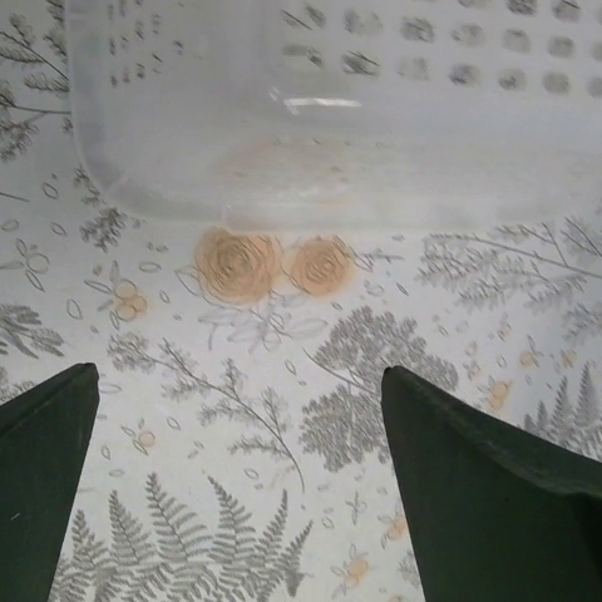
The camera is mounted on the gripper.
To line the gripper up with the basket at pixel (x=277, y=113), it needs to move 0.01 m right.
Only counting the approach direction, the basket is forward of the fingertip plane by 0.04 m.
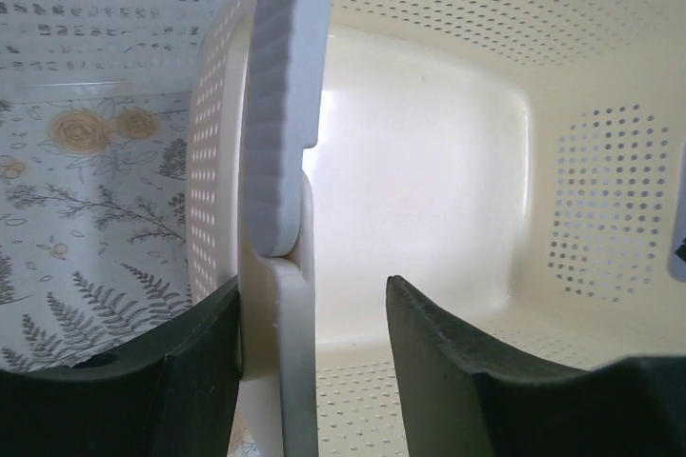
To line the gripper up with the basket at pixel (x=514, y=164), it needs to move 0.17 m right.
Only counting the approach direction, the basket at pixel (x=514, y=164) is forward of the fingertip plane by 0.21 m.
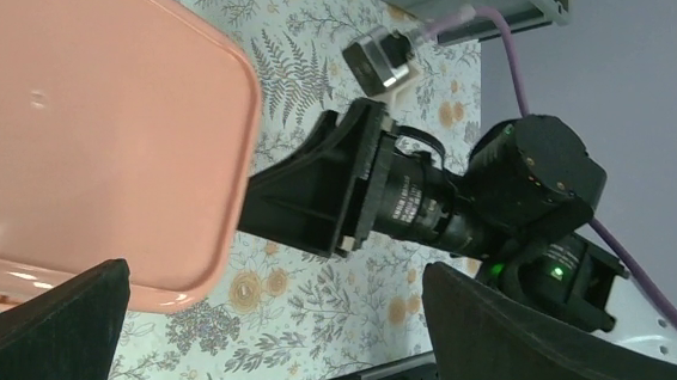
Only counting the approach direction, the floral cloth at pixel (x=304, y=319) is forward of the fingertip plane by 0.18 m.
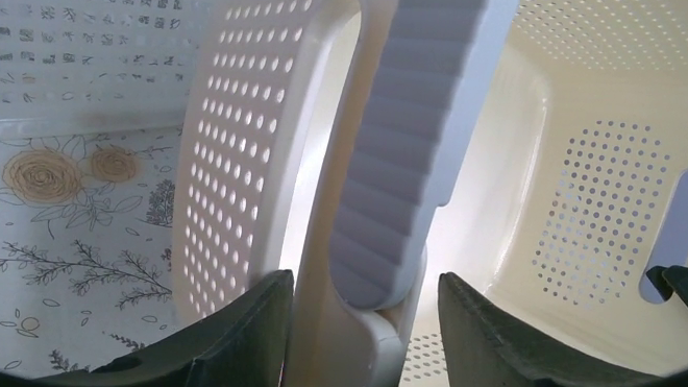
Only counting the approach direction, the floral cloth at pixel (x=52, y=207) is forward of the fingertip plane by 0.10 m.
